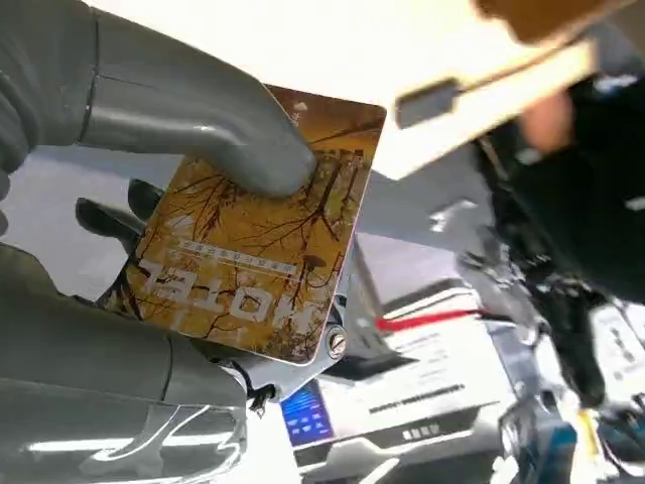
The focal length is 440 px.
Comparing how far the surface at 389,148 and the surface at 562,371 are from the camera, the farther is the surface at 562,371.
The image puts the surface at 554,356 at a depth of 1.75 meters.
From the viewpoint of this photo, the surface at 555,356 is 1.75 meters away.
